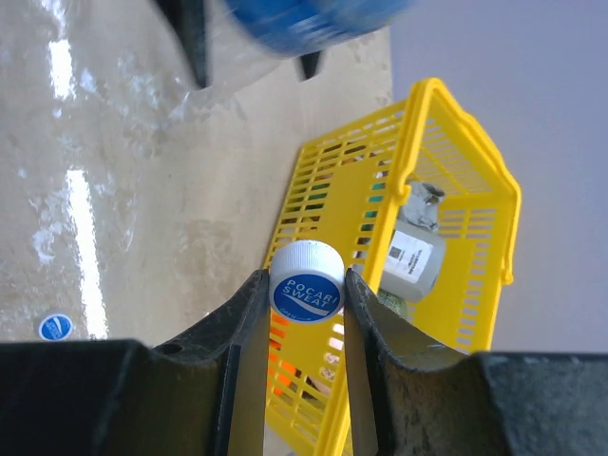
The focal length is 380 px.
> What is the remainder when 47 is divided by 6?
The remainder is 5.
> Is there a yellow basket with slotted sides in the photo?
Yes, a yellow basket with slotted sides is visible.
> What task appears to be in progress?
The gripper appears to be picking up or moving a bottle cap, possibly to sort it or place it in a container.
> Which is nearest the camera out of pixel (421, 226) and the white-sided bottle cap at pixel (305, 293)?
the white-sided bottle cap at pixel (305, 293)
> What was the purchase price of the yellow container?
The purchase price of the yellow container cannot be determined from the photo.
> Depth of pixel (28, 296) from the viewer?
about 369 mm
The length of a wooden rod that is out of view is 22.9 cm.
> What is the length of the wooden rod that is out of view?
The wooden rod is stated to be 22.9 cm long.
